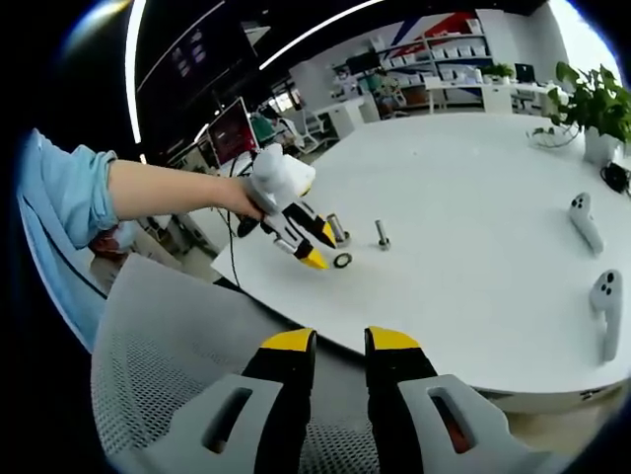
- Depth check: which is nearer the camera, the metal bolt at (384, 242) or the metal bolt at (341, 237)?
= metal bolt at (384, 242)
